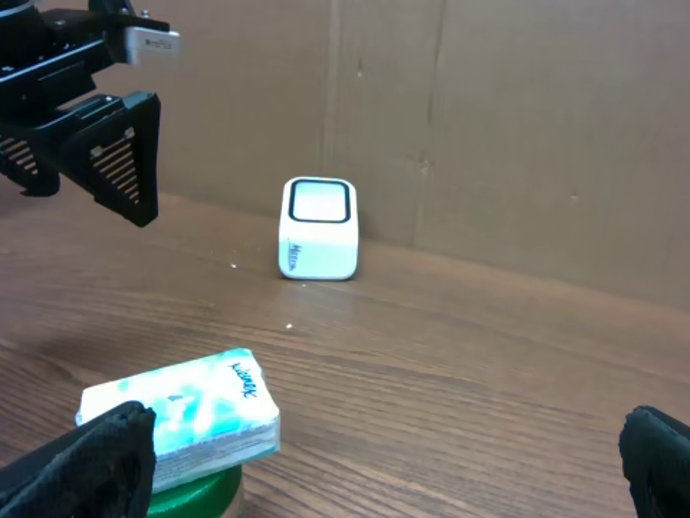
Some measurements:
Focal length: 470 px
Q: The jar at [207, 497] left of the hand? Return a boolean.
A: true
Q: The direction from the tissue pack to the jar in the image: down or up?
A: down
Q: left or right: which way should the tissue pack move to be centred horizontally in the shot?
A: right
